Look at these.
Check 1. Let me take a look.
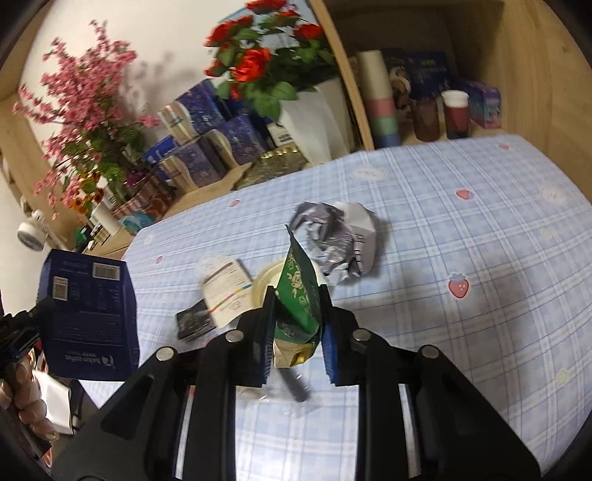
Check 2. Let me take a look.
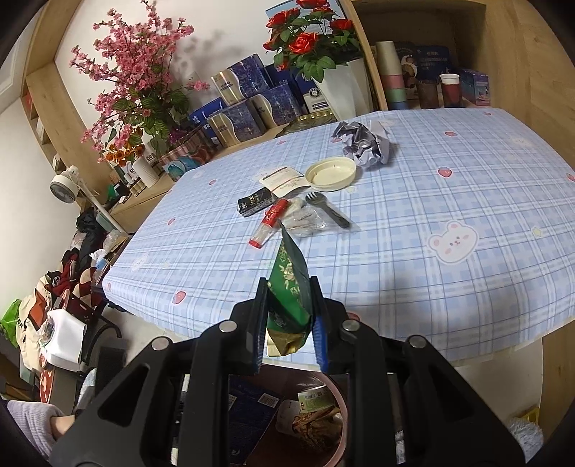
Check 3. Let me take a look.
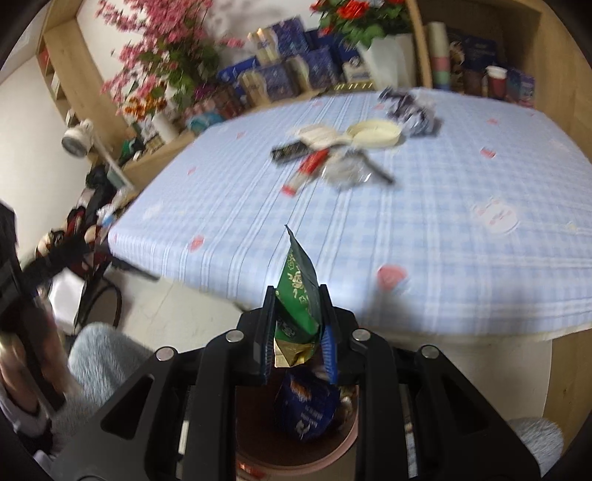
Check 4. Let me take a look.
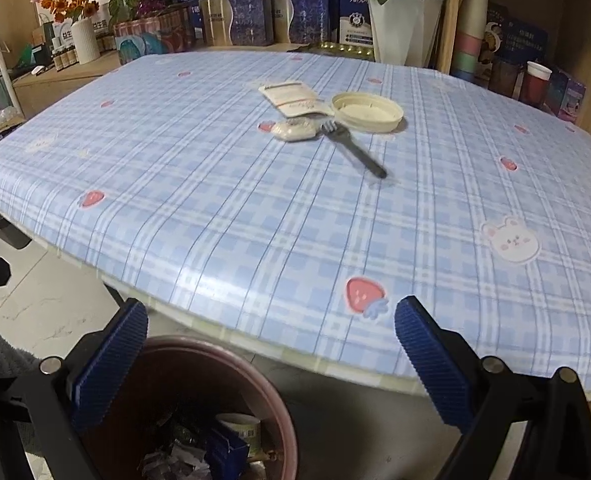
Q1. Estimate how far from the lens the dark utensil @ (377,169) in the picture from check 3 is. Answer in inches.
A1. 11.1 inches

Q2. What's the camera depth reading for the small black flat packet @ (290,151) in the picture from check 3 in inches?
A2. 14.3 inches

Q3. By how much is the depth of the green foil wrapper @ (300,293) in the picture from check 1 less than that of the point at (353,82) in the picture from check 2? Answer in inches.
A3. 15.6 inches

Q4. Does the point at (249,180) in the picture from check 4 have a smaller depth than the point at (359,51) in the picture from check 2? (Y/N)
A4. Y

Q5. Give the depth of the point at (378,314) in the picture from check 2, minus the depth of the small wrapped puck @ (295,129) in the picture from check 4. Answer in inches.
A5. -4.7 inches

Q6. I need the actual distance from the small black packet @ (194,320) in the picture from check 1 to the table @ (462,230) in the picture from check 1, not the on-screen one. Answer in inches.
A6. 14.7 inches

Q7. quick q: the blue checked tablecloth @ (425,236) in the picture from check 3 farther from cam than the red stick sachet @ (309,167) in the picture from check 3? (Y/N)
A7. N

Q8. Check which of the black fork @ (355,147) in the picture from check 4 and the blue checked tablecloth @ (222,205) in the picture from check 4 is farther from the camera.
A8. The black fork

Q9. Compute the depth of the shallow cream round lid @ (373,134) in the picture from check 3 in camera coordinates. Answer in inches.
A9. 13.5 inches

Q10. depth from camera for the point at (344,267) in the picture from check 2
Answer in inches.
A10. 9.5 inches

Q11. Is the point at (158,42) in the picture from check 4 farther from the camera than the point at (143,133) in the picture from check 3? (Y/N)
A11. N

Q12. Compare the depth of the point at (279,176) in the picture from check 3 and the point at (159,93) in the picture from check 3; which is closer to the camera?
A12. The point at (279,176) in the picture from check 3

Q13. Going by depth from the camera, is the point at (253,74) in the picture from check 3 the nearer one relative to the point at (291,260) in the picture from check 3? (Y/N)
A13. N

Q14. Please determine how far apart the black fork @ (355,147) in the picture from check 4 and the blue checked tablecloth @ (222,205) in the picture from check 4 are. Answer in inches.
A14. 6.0 inches

